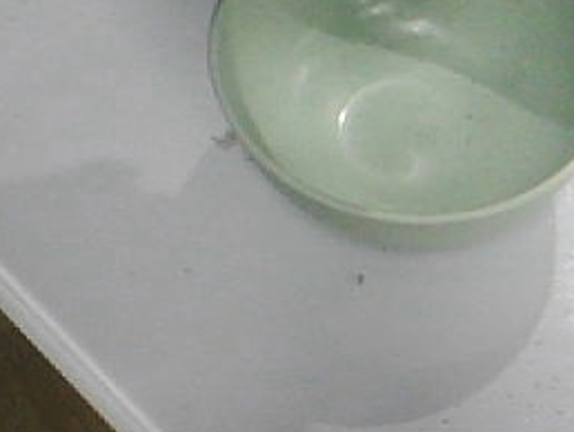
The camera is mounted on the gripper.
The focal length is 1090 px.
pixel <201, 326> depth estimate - 379 mm.
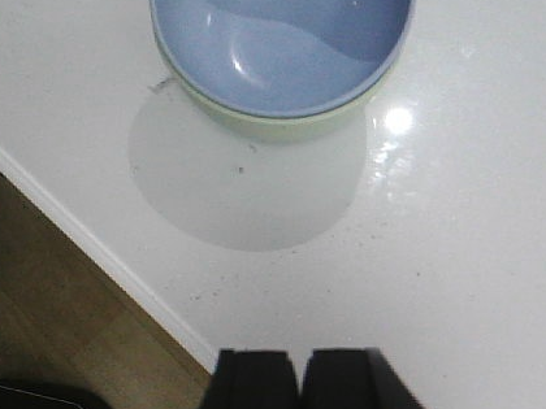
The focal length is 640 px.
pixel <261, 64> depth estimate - 381 mm.
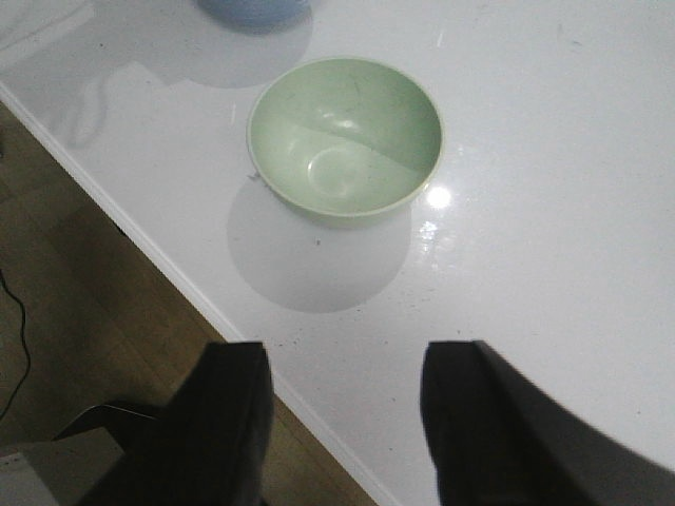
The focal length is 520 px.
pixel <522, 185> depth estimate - 410 mm.
